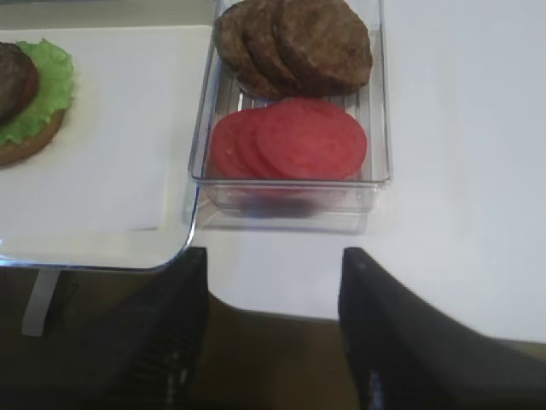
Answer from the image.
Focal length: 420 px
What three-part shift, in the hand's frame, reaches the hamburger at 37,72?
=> left: 19.9 cm, up: 3.2 cm, forward: 26.4 cm
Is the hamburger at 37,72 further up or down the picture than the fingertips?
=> up
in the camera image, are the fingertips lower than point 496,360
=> no
